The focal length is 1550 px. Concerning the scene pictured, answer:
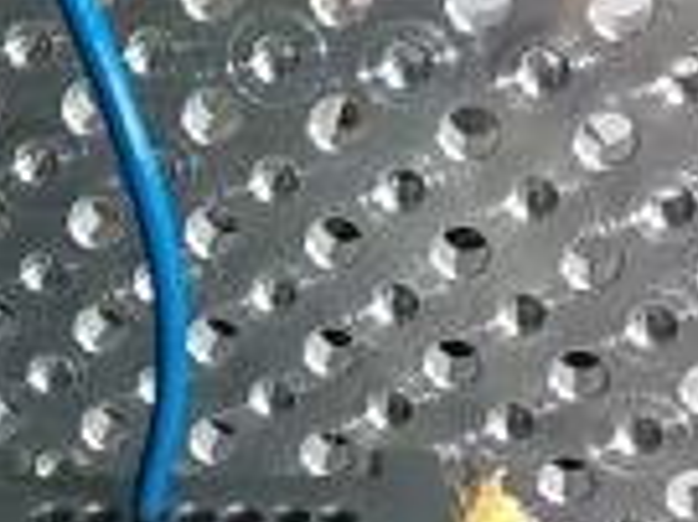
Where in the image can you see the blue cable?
[105, 49]

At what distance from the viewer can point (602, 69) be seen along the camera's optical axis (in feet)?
0.773

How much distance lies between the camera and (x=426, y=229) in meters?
0.250

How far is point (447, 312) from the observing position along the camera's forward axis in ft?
0.838

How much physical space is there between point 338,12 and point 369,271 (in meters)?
0.043

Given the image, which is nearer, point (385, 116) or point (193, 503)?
point (193, 503)

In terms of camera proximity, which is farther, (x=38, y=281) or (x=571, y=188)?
(x=38, y=281)

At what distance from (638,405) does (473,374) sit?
2.7cm

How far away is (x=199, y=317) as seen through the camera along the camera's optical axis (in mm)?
262

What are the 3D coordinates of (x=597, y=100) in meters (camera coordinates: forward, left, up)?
(0.238, -0.036, 0.024)

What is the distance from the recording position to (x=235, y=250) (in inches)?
10.07

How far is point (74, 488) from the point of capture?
0.121 m

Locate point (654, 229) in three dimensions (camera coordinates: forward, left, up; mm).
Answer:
(246, -46, 5)

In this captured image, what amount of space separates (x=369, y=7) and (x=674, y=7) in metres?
0.043

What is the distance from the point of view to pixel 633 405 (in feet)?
0.846

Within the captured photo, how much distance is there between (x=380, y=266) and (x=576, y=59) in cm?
4.5

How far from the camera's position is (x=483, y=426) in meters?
0.263

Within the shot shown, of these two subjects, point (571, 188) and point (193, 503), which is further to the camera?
point (571, 188)
